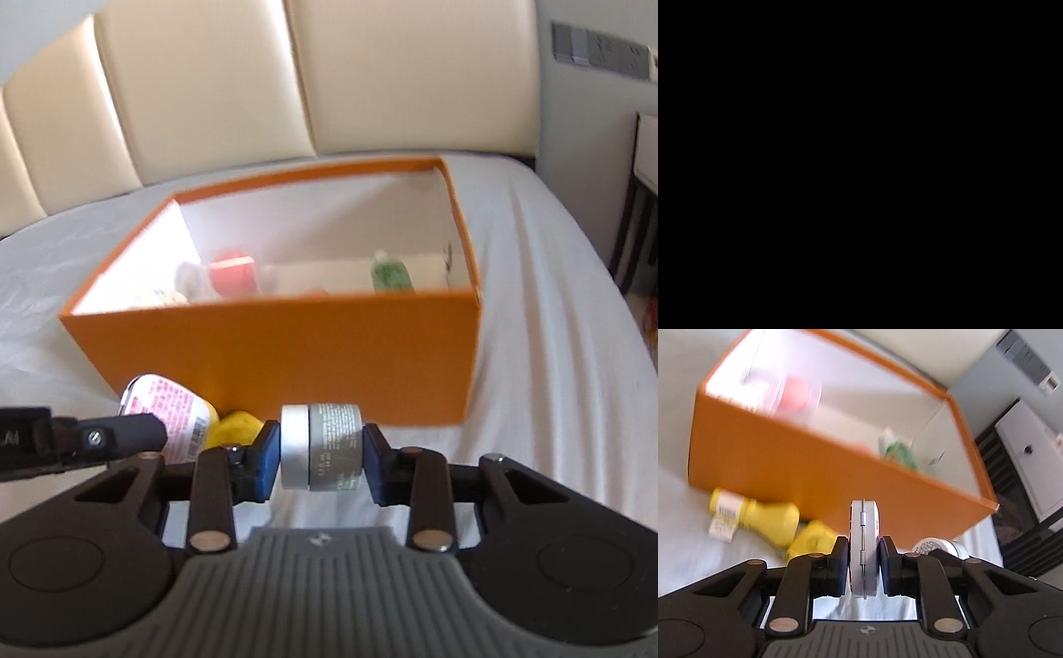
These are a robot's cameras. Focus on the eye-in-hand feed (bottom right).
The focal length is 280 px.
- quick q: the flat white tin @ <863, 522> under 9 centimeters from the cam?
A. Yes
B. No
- B. No
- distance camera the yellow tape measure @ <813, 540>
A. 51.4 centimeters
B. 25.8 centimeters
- B. 25.8 centimeters
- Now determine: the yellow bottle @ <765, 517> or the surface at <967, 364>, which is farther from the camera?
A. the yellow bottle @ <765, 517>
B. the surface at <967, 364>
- B. the surface at <967, 364>
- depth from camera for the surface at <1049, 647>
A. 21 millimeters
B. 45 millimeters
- B. 45 millimeters
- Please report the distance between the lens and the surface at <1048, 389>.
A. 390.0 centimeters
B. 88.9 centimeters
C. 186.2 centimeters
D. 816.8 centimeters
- B. 88.9 centimeters
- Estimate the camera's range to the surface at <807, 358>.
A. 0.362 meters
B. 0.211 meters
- A. 0.362 meters
